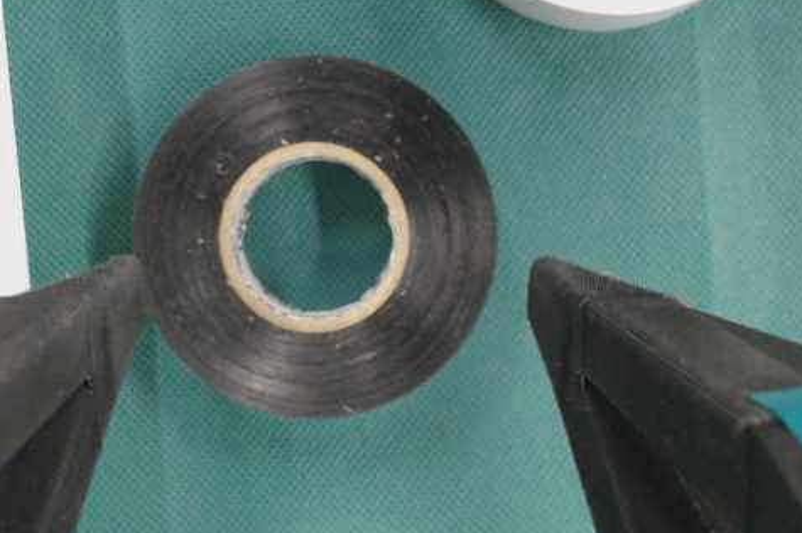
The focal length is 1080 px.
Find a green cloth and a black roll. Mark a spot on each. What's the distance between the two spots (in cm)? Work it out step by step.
Green cloth: at (681, 156), depth ≈ 22.1 cm
Black roll: at (282, 105), depth ≈ 20.6 cm
Difference in the image plane ≈ 8.2 cm
Depth difference = 22.1 - 20.6 = 1.5 cm
Straight-line distance = √(difference in the image plane² + depth difference²) = √(8.2² + 1.5²) = 8.3 cm
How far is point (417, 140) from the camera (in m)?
0.205
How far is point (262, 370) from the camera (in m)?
0.207
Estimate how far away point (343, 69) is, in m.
0.205
